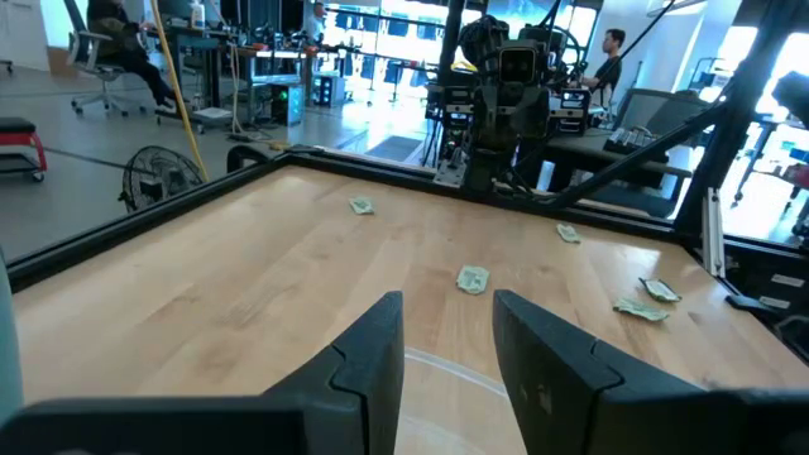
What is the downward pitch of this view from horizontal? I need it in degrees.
23
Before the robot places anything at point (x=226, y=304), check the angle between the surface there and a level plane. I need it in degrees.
0
